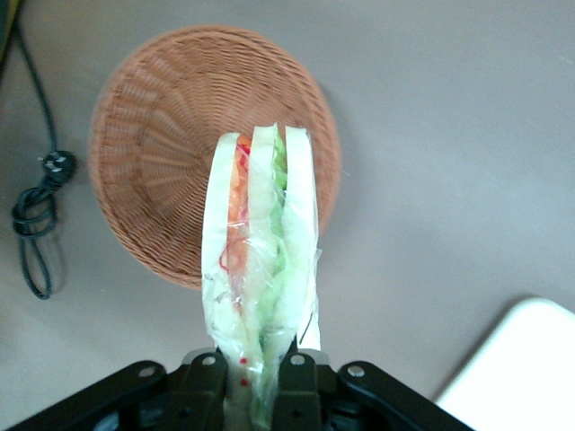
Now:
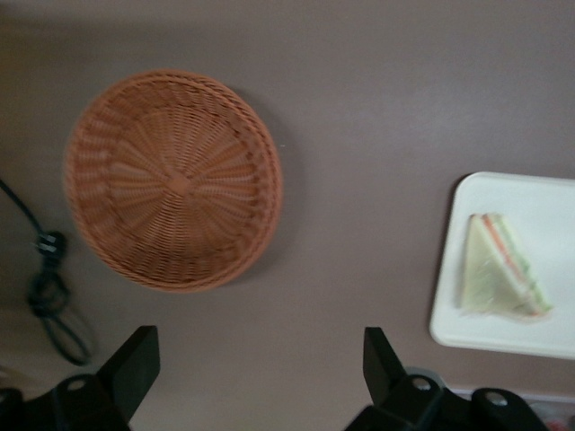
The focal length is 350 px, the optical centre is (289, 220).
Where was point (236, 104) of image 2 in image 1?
[317, 108]
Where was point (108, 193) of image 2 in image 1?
[138, 138]
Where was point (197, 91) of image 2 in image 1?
[280, 73]
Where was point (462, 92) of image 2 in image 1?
out of view
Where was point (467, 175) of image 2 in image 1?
[533, 297]
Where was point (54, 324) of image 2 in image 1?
[29, 244]
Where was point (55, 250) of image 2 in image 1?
[59, 171]
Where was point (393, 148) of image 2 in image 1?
[466, 231]
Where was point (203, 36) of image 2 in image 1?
[314, 14]
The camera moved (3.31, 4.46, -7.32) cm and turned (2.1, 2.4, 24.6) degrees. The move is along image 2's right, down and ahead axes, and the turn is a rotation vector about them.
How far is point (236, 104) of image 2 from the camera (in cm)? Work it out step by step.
Same point in image 1: (317, 108)
Lens distortion: small
Corrected for the turn = (317, 108) rotated by (-2.1, -2.4, -24.6) degrees = (257, 123)
Disparity in x = 257 - 236 = 21 px
Pixels from centre = 257 - 289 = -32 px
Depth = (focal length * move right - pixels from centre * move ahead) / disparity = (350 * 3.31 - (-32) * (-7.32)) / 21 = (1158.5 - 234.24) / 21 = 924.26 / 21 = 44.0 cm
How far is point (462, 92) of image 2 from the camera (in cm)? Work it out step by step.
Same point in image 1: out of view, so can't triangulate
Depth: about 47.1 cm
